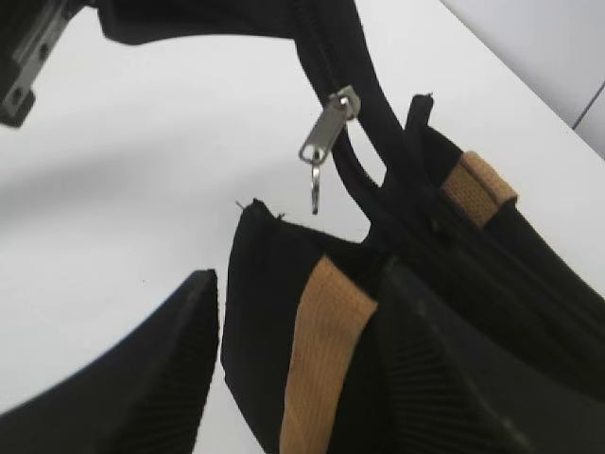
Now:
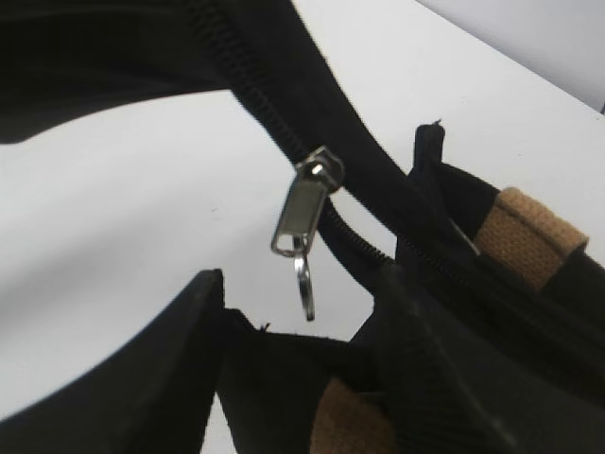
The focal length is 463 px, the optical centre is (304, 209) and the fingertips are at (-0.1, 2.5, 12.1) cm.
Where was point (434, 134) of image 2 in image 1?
[425, 103]
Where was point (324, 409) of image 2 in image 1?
[316, 274]
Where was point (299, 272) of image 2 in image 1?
[315, 178]
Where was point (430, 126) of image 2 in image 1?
[423, 96]
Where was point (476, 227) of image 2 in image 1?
[442, 179]
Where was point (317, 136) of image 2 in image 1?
[346, 80]
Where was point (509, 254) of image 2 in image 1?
[461, 202]
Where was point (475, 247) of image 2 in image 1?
[440, 192]
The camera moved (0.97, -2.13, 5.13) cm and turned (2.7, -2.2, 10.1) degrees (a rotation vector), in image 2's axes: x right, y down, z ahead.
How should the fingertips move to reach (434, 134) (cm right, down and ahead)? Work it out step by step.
In image 1: (425, 103)
Lens distortion: small
Without the rotation = (425, 103) rotated by (-2.7, 2.2, -10.1) degrees = (424, 104)
Shift in y = 104 - 134 = -30 px
Pixels from centre = 104 - 209 = -105 px
Depth = (focal length · move down - pixels from centre · move ahead) / shift = (463 · (-2.13) - (-105) · 5.13) / (-30) = (-986.19 - (-538.65)) / (-30) = -447.54 / (-30) = 14.9 cm
Right of the camera = (x - centre x) · depth / focal length = (434 - 304) · 14.9 / 463 = 4.2 cm
Down from the camera = (y - centre y) · depth / focal length = (134 - 209) · 14.9 / 463 = -2.4 cm
From the fingertips = (right, down, depth) - fingertips = (4.2, -2.4, 14.9) - (-0.1, 2.5, 12.1) = (4.3, -4.9, 2.8) cm
Between the fingers? no
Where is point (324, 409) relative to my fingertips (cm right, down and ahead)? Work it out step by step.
In image 1: (316, 274)
Lens distortion: small
Without the rotation = (316, 274) rotated by (-2.7, 2.2, -10.1) degrees = (347, 292)
Shift in y = 292 - 409 = -117 px
Pixels from centre = 292 - 209 = 83 px
Depth = (focal length · move down - pixels from centre · move ahead) / shift = (463 · (-2.13) - 83 · 5.13) / (-117) = (-986.19 - 425.79) / (-117) = -1411.98 / (-117) = 12.1 cm
Right of the camera = (x - centre x) · depth / focal length = (324 - 304) · 12.1 / 463 = 0.5 cm
Down from the camera = (y - centre y) · depth / focal length = (409 - 209) · 12.1 / 463 = 5.2 cm
From the fingertips = (right, down, depth) - fingertips = (0.5, 5.2, 12.1) - (-0.1, 2.5, 12.1) = (0.6, 2.7, 0.0) cm
Between the fingers? no
